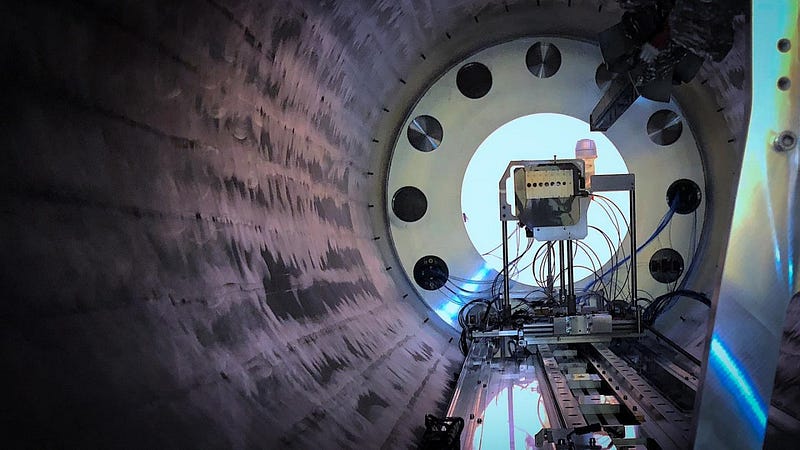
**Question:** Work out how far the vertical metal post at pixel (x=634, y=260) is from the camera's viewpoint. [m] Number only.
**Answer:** 3.894

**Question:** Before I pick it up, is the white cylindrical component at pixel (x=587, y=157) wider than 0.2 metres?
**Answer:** no

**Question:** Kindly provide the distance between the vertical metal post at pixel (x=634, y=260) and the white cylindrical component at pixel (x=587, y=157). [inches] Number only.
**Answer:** 28.7

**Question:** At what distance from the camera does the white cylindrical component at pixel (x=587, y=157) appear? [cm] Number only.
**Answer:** 445.2

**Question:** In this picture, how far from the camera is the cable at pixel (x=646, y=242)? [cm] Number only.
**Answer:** 413.2

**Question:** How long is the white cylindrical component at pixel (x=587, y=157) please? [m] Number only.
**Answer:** 0.227

